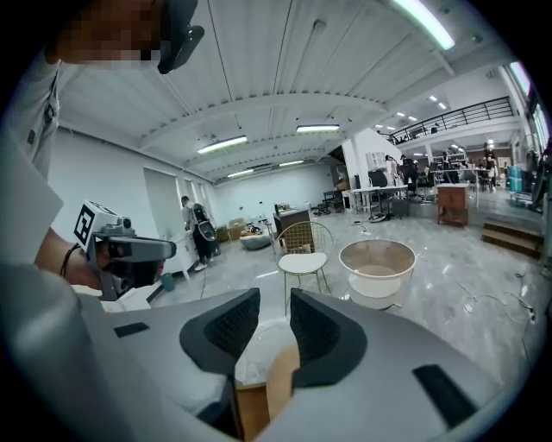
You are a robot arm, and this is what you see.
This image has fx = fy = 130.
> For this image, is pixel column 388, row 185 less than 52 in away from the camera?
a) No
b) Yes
a)
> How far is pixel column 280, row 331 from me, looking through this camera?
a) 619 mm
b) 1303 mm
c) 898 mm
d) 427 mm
c)
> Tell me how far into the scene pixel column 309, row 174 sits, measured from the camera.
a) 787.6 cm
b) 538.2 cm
b)
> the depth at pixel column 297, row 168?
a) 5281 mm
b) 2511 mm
a)
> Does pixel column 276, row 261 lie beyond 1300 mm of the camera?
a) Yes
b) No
a)
